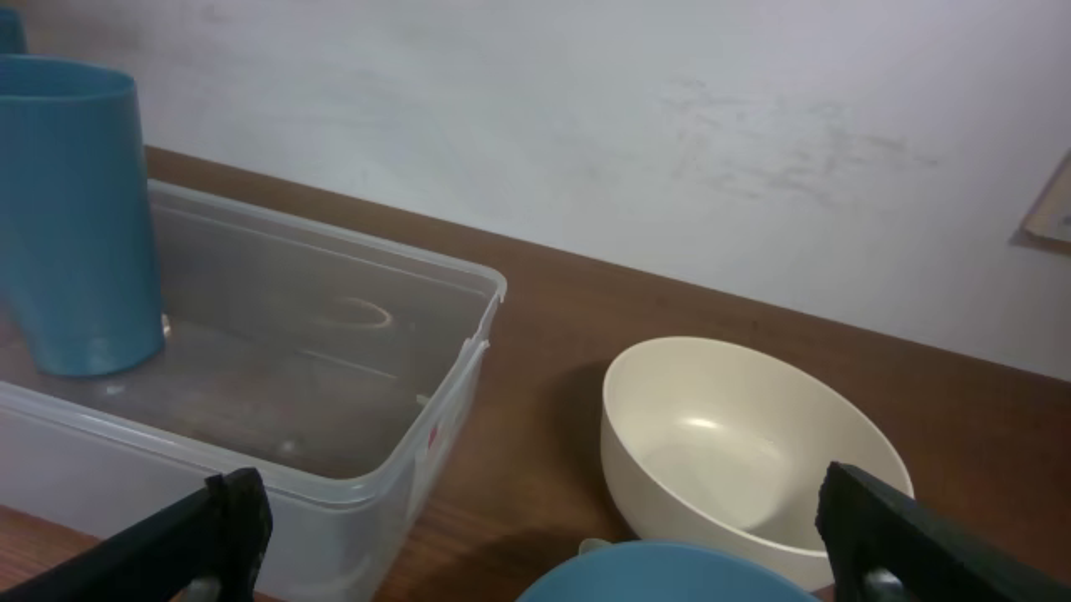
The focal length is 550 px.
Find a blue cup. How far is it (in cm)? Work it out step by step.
Pixel: (79, 273)
Edge pixels: (70, 62), (84, 375)
Size in pixels = √((84 − 70)² + (375 − 62)²) = 313 px
Physical size ≈ 17.8 cm
Distance = focal length × physical size ÷ size in pixels = 550 × 17.8 ÷ 313 = 31.3 cm
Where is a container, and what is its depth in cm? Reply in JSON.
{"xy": [307, 383], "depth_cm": 36.4}
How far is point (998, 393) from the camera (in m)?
0.524
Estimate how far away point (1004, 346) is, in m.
0.571
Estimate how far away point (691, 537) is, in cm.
24.8
